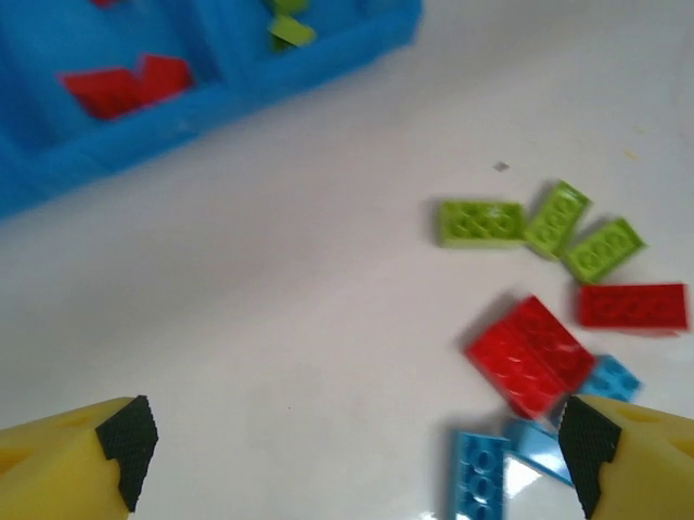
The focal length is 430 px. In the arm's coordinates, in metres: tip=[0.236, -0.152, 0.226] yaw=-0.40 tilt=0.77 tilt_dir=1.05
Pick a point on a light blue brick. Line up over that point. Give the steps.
Light blue brick: at (478, 454)
Where the gripper would land: (319, 404)
Gap right in the picture ≈ 0.102 m
Gap up in the picture ≈ -0.032 m
Picture right, in the arm's axes = (cos(yaw), sin(yaw)) = (cos(-0.40), sin(-0.40)) = (0.921, -0.389)
Picture up, in the arm's axes = (-sin(yaw), cos(yaw)) = (0.389, 0.921)
Move = gap right × picture right + gap up × picture up = 0.102 × (0.921, -0.389) + (-0.032) × (0.389, 0.921) = (0.081, -0.069) m
New position = tip + move = (0.236, -0.152) + (0.081, -0.069) = (0.317, -0.221) m
Length of the move = √(0.081² + (-0.069)²) = 0.106 m
Already lined up (within 0.02 m)? 0.106 ≥ 0.02, so no
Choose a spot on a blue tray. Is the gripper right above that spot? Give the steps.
Blue tray: at (56, 148)
Where the gripper would land: (319, 404)
Gap right in the picture ≈ -0.168 m
Gap up in the picture ≈ 0.155 m
Picture right, in the arm's axes = (cos(yaw), sin(yaw)) = (cos(-0.40), sin(-0.40)) = (0.921, -0.389)
Picture up, in the arm's axes = (-sin(yaw), cos(yaw)) = (0.389, 0.921)
Move = gap right × picture right + gap up × picture up = -0.168 × (0.921, -0.389) + 0.155 × (0.389, 0.921) = (-0.094, 0.208) m
New position = tip + move = (0.236, -0.152) + (-0.094, 0.208) = (0.142, 0.056) m
Length of the move = √((-0.094)² + 0.208²) = 0.228 m
Lined up (within 0.02 m)? 0.228 ≥ 0.02, so no
